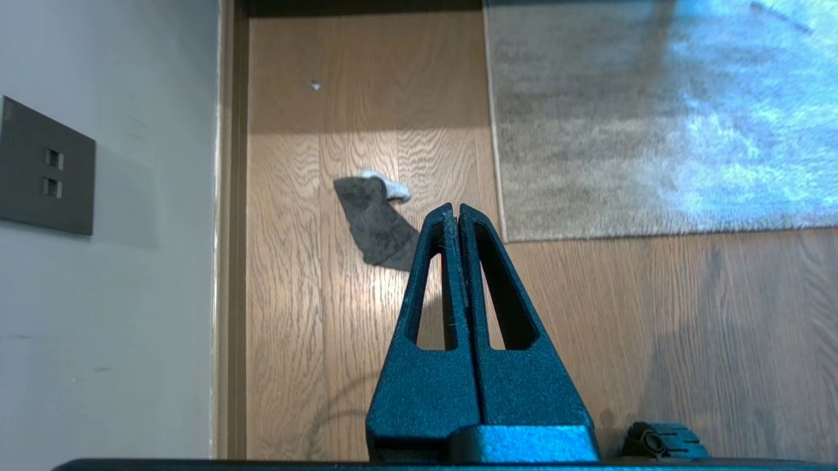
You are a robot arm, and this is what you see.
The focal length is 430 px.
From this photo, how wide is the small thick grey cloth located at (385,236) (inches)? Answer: 2.9 in.
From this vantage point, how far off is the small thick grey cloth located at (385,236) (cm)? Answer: 61.9 cm.
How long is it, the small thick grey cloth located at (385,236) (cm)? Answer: 15.4 cm.
